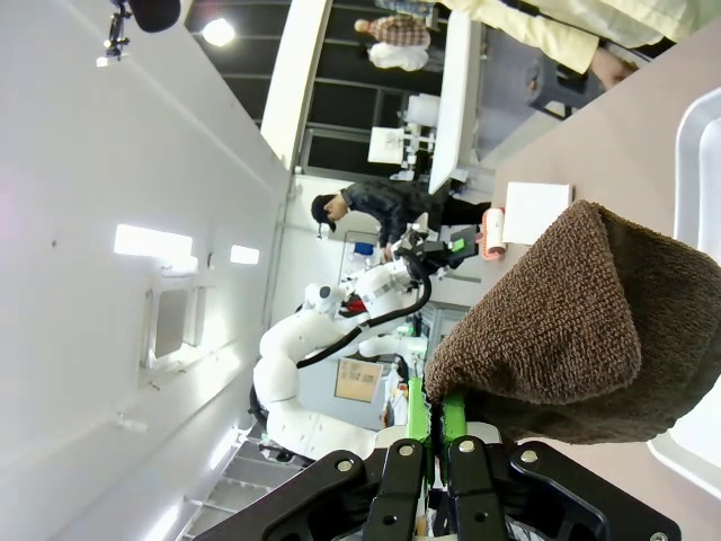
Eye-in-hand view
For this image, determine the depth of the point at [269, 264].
The point at [269, 264] sits about 536.0 cm away.
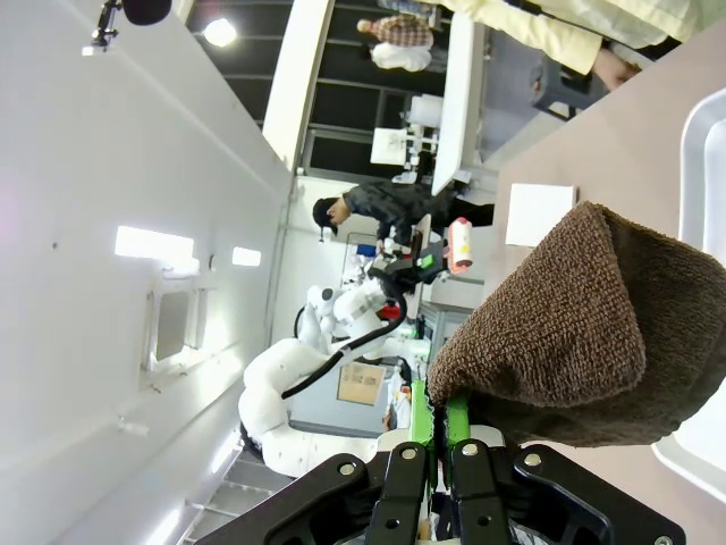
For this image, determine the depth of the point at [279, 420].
The point at [279, 420] sits about 90.5 cm away.
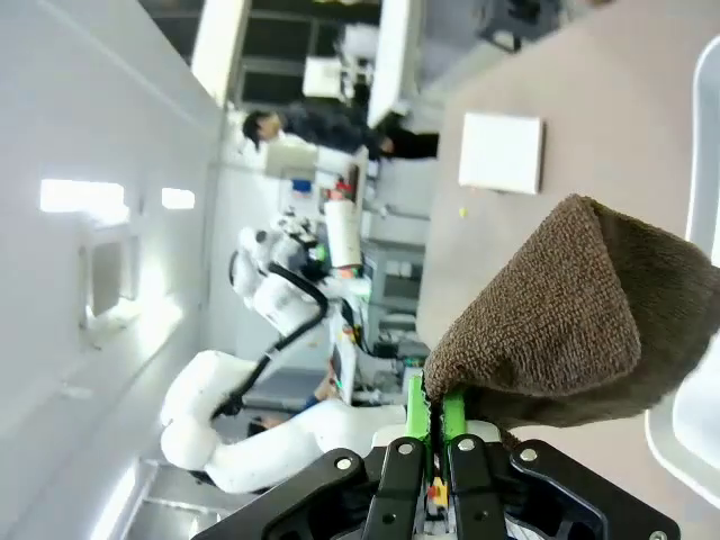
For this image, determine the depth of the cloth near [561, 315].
The cloth near [561, 315] sits about 10.8 cm away.
